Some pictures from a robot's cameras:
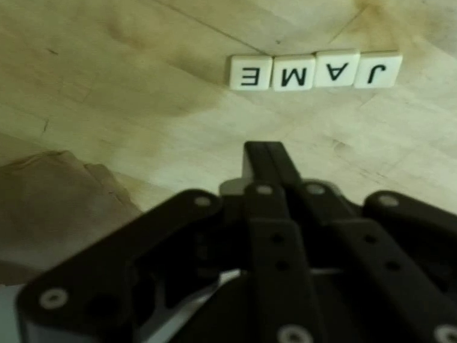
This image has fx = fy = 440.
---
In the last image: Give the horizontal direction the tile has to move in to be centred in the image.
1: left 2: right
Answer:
1: left
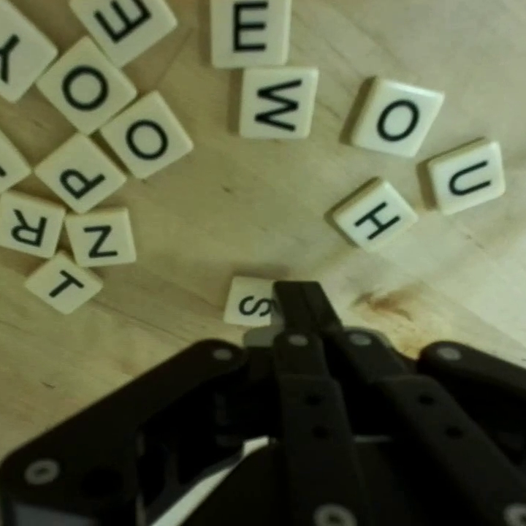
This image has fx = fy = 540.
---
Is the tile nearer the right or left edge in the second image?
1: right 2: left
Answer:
1: right
